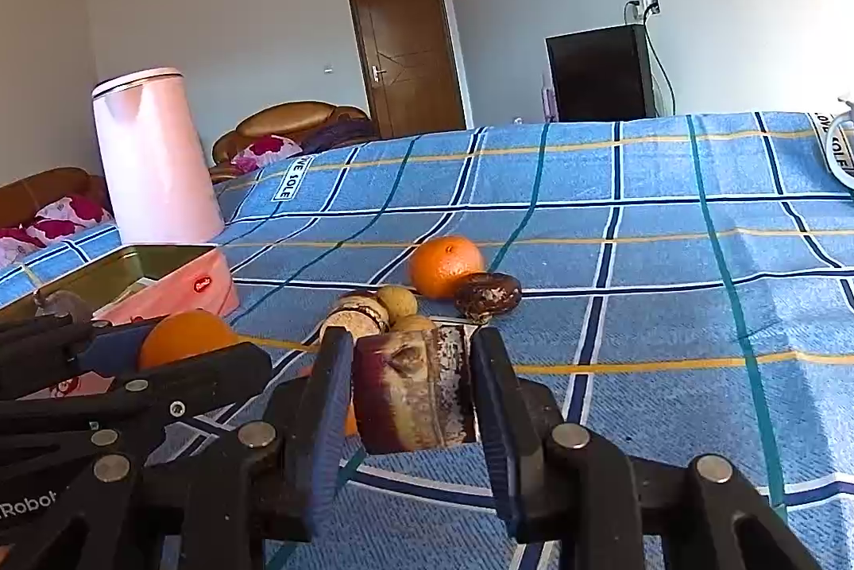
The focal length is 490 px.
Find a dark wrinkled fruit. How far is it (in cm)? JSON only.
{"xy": [483, 297], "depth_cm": 25.8}
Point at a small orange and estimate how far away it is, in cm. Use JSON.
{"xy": [192, 333], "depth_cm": 15.2}
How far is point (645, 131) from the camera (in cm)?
43.5
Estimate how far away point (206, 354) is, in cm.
13.6
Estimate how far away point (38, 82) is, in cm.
298.8
